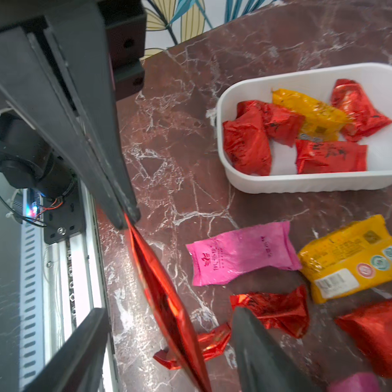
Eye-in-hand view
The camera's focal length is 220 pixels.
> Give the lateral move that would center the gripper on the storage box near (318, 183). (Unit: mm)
right by 184mm
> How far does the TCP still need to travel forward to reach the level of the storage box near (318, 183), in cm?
18.7cm
